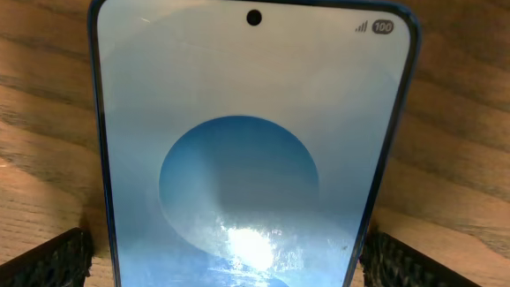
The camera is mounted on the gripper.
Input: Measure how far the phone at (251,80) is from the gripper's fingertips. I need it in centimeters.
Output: 5.6cm.
